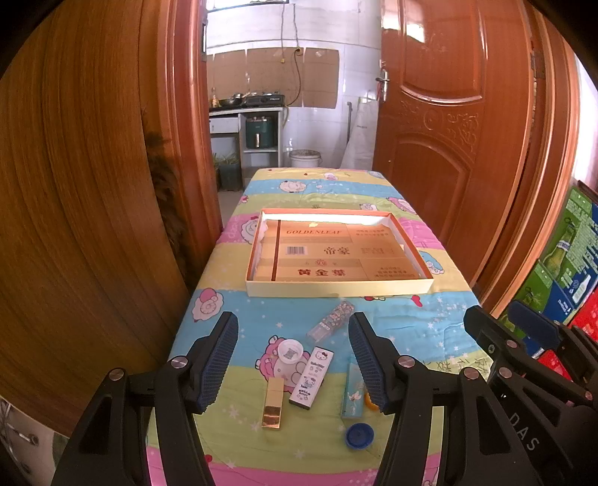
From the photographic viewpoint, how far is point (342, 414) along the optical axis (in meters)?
0.200

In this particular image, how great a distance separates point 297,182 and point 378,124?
733 millimetres

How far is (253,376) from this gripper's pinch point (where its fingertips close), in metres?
0.161

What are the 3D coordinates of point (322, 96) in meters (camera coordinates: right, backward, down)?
(0.271, -1.858, -1.562)

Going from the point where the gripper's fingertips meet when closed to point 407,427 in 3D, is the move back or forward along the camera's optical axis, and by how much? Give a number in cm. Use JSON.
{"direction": "back", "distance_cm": 8.6}

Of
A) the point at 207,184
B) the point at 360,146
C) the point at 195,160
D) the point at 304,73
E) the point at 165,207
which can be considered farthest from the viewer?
the point at 304,73

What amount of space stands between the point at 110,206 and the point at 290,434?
0.972 ft

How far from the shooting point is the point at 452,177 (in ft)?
2.186

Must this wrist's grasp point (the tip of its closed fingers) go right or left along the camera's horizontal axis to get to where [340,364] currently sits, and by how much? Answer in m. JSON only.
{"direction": "right", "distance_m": 0.056}

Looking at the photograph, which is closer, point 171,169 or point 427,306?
point 171,169

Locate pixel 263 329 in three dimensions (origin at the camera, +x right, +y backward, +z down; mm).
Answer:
(-42, -296, 99)

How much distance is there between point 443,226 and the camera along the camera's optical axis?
76.8 centimetres

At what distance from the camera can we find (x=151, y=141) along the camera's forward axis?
264 millimetres

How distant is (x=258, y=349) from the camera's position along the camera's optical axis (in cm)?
27.1

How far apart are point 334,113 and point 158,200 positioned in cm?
224.8

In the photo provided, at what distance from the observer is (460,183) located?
25.17 inches

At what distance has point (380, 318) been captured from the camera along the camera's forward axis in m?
0.308

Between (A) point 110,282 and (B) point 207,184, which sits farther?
(B) point 207,184

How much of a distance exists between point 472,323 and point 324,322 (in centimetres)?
19.8

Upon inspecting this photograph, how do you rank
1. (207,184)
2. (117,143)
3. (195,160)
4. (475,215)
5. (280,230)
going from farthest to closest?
(475,215) → (280,230) → (207,184) → (195,160) → (117,143)

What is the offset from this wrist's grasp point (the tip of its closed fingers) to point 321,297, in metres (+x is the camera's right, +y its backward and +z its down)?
(0.040, -0.209, 0.027)

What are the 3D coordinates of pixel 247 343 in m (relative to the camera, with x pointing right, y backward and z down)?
(-0.061, -0.277, 0.113)

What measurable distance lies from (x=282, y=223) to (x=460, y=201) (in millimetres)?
654

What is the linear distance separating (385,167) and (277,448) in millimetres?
1242

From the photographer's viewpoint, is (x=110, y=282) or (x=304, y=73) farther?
(x=304, y=73)

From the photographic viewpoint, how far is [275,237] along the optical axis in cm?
46.4

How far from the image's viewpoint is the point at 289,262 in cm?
39.4
